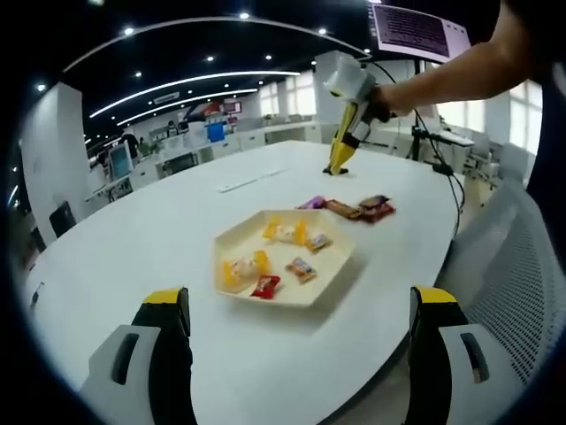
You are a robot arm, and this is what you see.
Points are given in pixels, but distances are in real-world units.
Euclidean distance the spot at pixel [250, 82] to the spot at pixel [325, 178] - 670.4 cm
Euclidean distance the spot at pixel [287, 321] to the spot at pixel [435, 193] - 51.9 cm
Euclidean distance the spot at pixel [140, 204] to the spot at pixel [173, 86] - 585.8 cm
less depth (the spot at pixel [146, 155] vs the spot at pixel [325, 178]) - The spot at pixel [325, 178]
the spot at pixel [250, 82] behind the spot at pixel [435, 193] (depth) - 489.9 cm
the spot at pixel [173, 86] z-depth - 383.2 cm
shallower of the spot at pixel [287, 321] and the spot at pixel [140, 204] - The spot at pixel [287, 321]
